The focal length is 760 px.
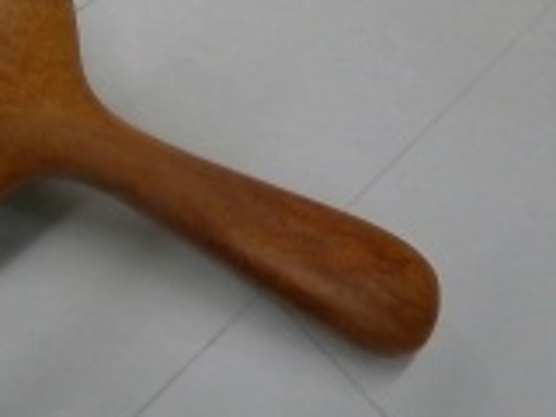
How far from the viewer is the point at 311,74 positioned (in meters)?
0.223

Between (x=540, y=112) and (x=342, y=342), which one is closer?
(x=342, y=342)

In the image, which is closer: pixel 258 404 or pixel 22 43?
pixel 22 43

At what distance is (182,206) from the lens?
0.567 feet

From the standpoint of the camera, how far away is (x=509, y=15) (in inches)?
9.97

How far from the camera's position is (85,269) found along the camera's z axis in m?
0.184

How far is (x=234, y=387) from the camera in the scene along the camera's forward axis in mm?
186

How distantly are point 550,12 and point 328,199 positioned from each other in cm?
10.8

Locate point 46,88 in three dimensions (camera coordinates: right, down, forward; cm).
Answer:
(-5.1, -2.6, 16.0)

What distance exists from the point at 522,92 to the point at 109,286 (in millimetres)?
142

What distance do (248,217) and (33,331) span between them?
0.191ft

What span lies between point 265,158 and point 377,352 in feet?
0.193

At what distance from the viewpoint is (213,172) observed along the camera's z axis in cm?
17.9

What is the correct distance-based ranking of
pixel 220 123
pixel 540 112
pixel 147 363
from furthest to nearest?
1. pixel 540 112
2. pixel 220 123
3. pixel 147 363

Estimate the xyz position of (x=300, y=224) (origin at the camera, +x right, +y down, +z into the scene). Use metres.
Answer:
(0.005, 0.004, 0.183)

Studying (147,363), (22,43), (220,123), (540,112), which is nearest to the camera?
(22,43)

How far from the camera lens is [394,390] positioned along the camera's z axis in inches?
7.85

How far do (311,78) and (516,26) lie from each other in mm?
75

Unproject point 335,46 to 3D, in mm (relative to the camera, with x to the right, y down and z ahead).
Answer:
(16, -48, 229)

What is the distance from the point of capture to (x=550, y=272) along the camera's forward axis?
226mm

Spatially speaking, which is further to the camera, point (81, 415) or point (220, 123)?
point (220, 123)

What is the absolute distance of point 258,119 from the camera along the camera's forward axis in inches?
8.39
